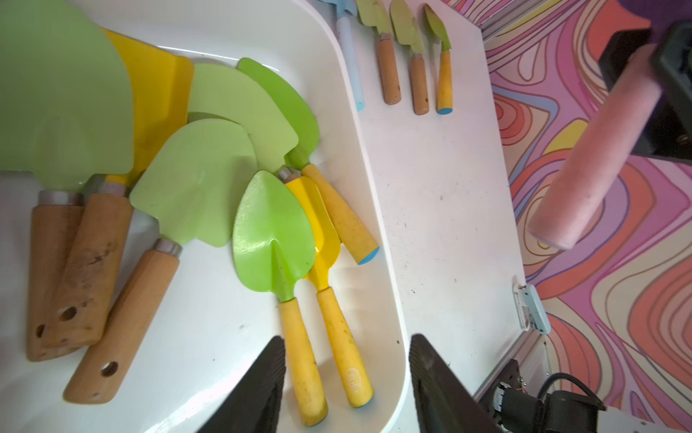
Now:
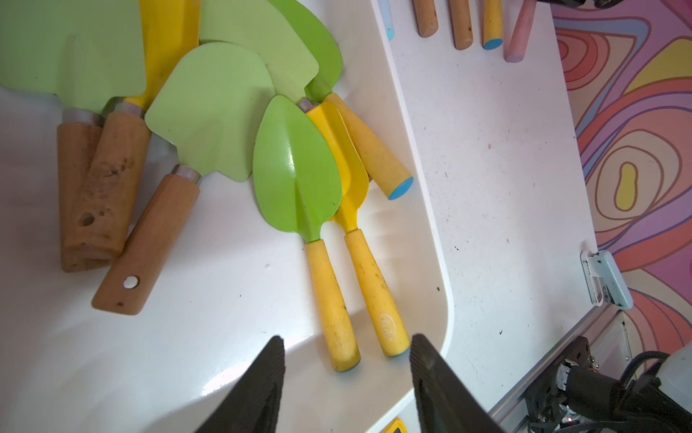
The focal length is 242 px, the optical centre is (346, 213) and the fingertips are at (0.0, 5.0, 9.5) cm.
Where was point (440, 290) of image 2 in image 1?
[399, 342]
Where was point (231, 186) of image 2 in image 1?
[209, 251]
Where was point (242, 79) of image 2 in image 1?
[226, 150]
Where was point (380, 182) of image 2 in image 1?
[351, 250]
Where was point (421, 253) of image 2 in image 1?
[383, 310]
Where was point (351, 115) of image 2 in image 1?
[326, 186]
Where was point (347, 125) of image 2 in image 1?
[323, 196]
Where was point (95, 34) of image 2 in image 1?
[81, 113]
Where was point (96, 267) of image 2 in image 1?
[68, 353]
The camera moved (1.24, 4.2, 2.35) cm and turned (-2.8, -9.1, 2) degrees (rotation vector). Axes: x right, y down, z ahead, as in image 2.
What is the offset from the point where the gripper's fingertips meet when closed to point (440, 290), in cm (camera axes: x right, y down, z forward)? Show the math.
Same point in image 1: (399, 342)
Lens distortion: small, but non-square pixels can throw off triangulation
Depth by eye ≈ 19.7 cm
Right of the camera ≈ 7.7 cm
Down from the camera ≈ 5.9 cm
Offset = (right, down, depth) - fingertips = (7.7, 5.9, 19.7) - (0.0, 5.0, 9.5) = (7.7, 0.9, 10.2) cm
If I closed now, would that point be between the fingertips? no
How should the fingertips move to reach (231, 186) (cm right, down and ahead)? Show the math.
Same point in image 1: (209, 251)
Lens distortion: small
Corrected for the turn = (209, 251) rotated by (2.8, 9.1, -2) degrees = (258, 240)
Parallax in y = 240 - 186 = 54 px
Pixels from centre = 240 - 213 = 27 px
Depth = (focal length · move down - pixels from centre · move ahead) / parallax = (242 · 4.2 - 27 · 2.35) / 54 = (1016.4 - 63.45) / 54 = 952.95 / 54 = 17.6 cm
Right of the camera ≈ -8.5 cm
Down from the camera ≈ -1.8 cm
Offset = (right, down, depth) - fingertips = (-8.5, -1.8, 17.6) - (0.0, 5.0, 9.5) = (-8.5, -6.8, 8.1) cm
If I closed now, would that point be between the fingertips? no
